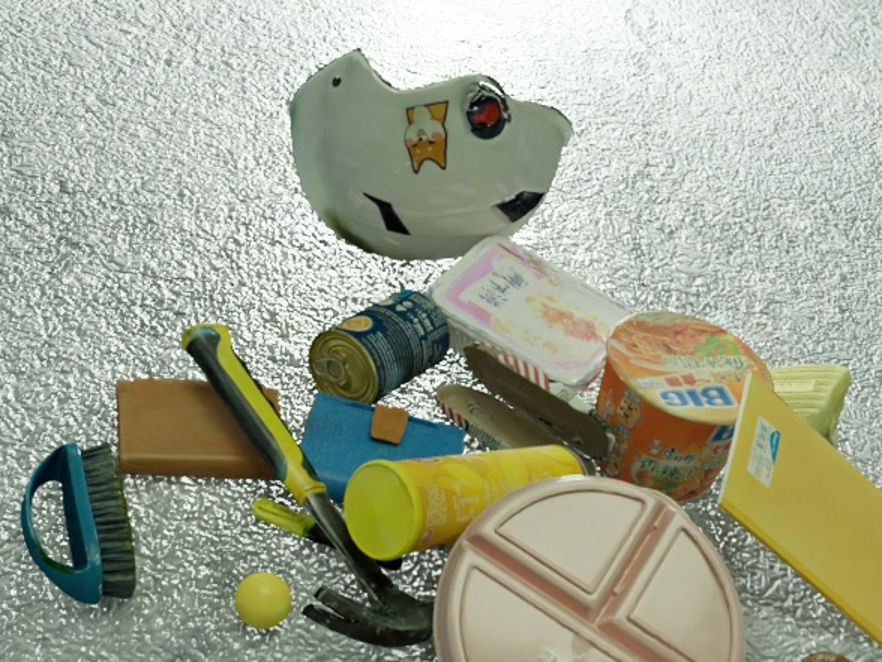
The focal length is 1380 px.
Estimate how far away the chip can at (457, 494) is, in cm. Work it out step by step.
Edge pixels: (347, 530), (581, 459)
Real size parallel to the image plane ≈ 18.6 cm
Size in pixels = sqrt((581 - 347)^2 + (530 - 459)^2) = 245 px
Distance from the camera = focal length * real size / size in pixels = 1380 * 18.6 / 245 = 104.8 cm
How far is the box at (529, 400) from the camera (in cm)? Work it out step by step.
Edge pixels: (465, 348), (608, 448)
Real size parallel to the image plane ≈ 15.1 cm
Size in pixels = sqrt((608 - 465)^2 + (448 - 348)^2) = 174 px
Distance from the camera = focal length * real size / size in pixels = 1380 * 15.1 / 174 = 119.8 cm
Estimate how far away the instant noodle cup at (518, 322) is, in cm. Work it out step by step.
Edge pixels: (445, 271), (602, 367)
Real size parallel to the image plane ≈ 17.0 cm
Size in pixels = sqrt((602 - 445)^2 + (367 - 271)^2) = 184 px
Distance from the camera = focal length * real size / size in pixels = 1380 * 17.0 / 184 = 127.5 cm
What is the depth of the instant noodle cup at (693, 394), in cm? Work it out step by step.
Edge pixels: (680, 313), (680, 502)
Real size parallel to the image plane ≈ 16.5 cm
Size in pixels = 502 - 313 = 189 px
Distance from the camera = focal length * real size / size in pixels = 1380 * 16.5 / 189 = 120.5 cm
